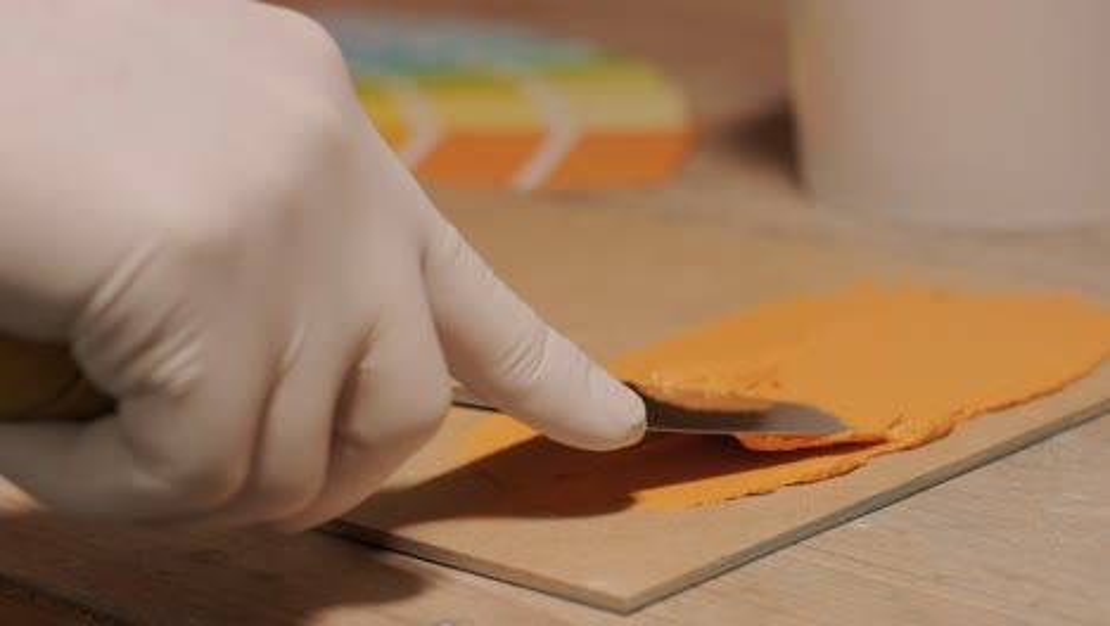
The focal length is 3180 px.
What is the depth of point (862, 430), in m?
0.78
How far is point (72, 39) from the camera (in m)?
0.68
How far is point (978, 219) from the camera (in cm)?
97.6
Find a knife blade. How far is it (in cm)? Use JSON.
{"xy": [712, 418], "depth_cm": 77.4}
